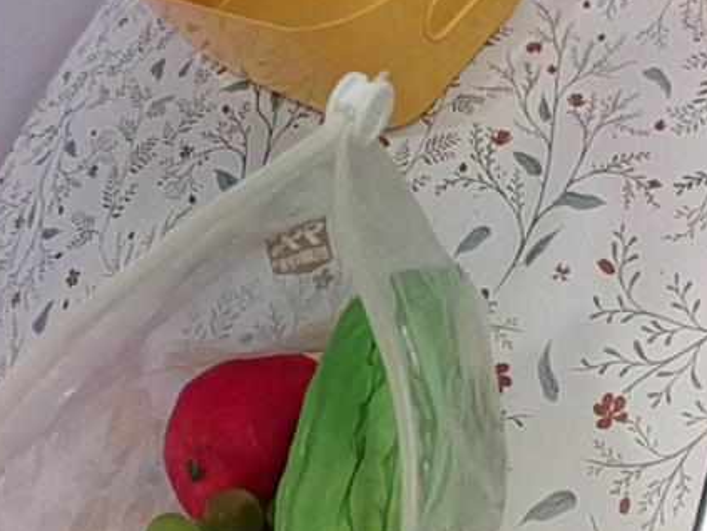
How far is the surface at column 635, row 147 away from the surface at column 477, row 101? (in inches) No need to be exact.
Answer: 4 in
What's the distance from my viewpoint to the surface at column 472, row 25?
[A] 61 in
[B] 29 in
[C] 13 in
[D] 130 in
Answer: C
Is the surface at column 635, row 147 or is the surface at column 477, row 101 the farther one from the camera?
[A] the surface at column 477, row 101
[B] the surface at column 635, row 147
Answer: A
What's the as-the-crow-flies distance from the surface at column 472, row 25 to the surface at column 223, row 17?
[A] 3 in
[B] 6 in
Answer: B
